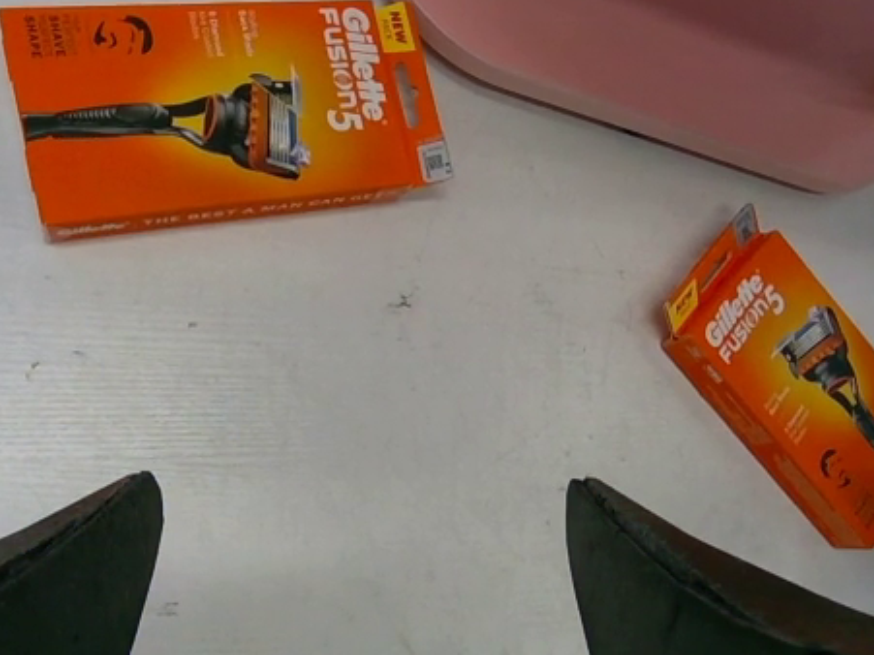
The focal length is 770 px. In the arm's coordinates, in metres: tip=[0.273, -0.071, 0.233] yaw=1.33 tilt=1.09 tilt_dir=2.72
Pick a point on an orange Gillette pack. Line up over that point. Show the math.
Orange Gillette pack: pixel (768, 345)
Going straight down, the gripper lands at: (230, 514)
Gap right in the picture ≈ 0.297 m
Gap up in the picture ≈ 0.102 m
Picture right, in the arm's axes = (cos(yaw), sin(yaw)) = (cos(1.33), sin(1.33)) = (0.238, 0.971)
Picture up, in the arm's axes = (-sin(yaw), cos(yaw)) = (-0.971, 0.238)
Move = gap right × picture right + gap up × picture up = 0.297 × (0.238, 0.971) + 0.102 × (-0.971, 0.238) = (-0.028, 0.313) m
Goal = tip + move = (0.273, -0.071) + (-0.028, 0.313) = (0.245, 0.242) m
Distance to move = √((-0.028)² + 0.313²) = 0.314 m
Lined up to begin with (within 0.02 m)? 0.314 ≥ 0.02, so no
